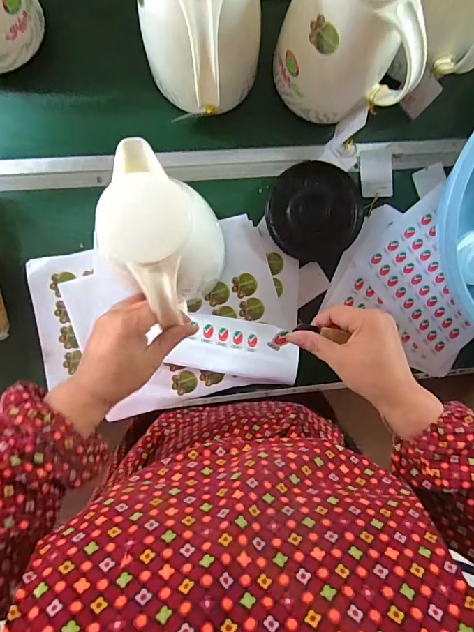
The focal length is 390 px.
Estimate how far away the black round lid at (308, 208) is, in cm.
56.3
